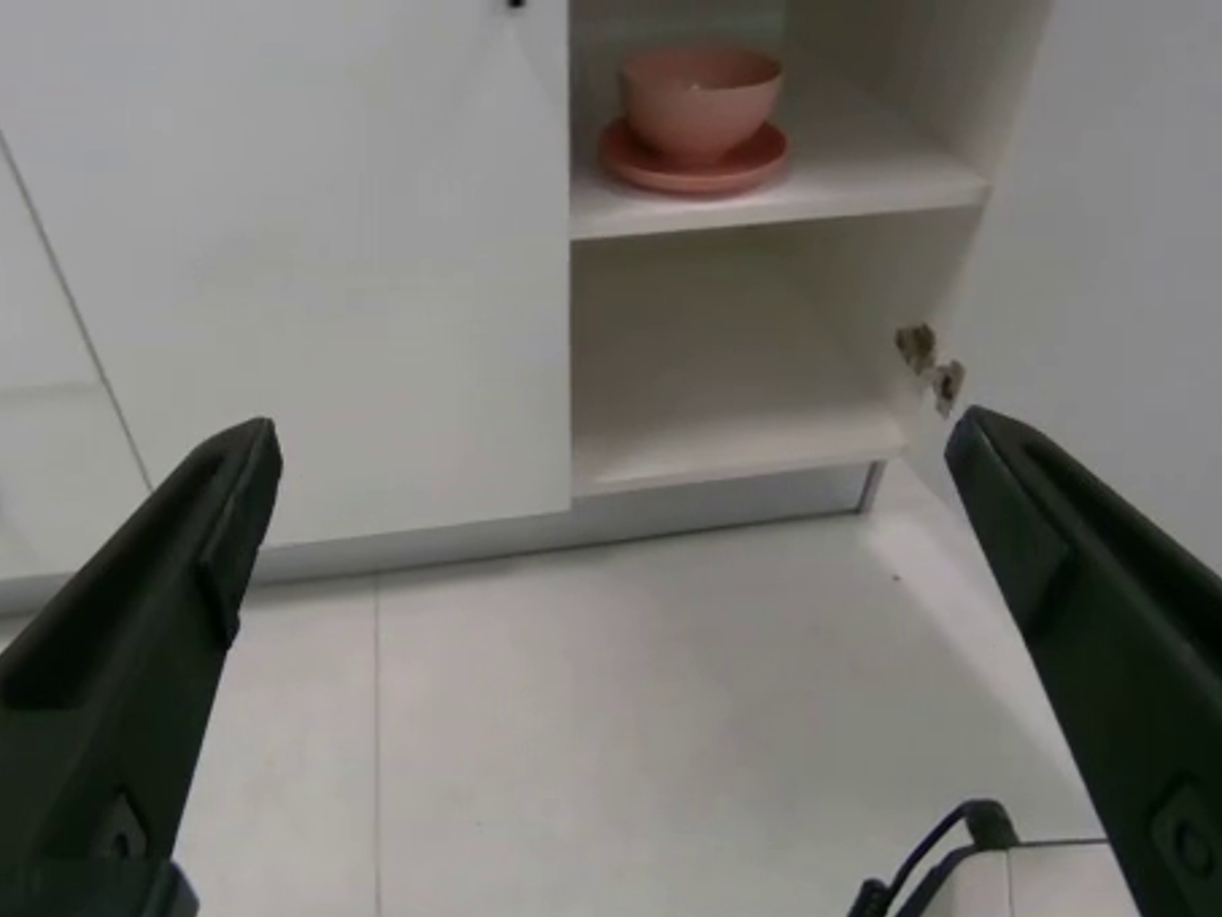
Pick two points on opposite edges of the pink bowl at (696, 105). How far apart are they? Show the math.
Real size ≈ 12.4 cm
Edge pixels: (624, 105), (772, 105)
Size in pixels = 772 − 624 = 148 px
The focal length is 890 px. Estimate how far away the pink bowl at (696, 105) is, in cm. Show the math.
Distance from the camera = focal length × real size / size in pixels = 890 × 12.4 / 148 = 74.6 cm
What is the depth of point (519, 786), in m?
0.771
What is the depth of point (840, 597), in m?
0.925
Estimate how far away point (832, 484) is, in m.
0.983
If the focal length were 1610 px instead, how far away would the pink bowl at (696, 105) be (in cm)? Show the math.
Distance from the camera = focal length × real size / size in pixels = 1610 × 12.4 / 148 = 134.9 cm
